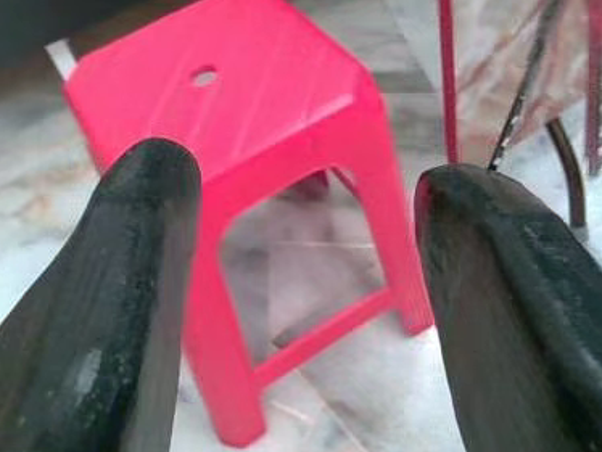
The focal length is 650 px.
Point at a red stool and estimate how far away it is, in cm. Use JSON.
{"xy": [222, 81], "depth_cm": 66.3}
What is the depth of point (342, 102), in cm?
61.5
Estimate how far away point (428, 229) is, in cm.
9.9
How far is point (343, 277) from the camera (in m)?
0.986
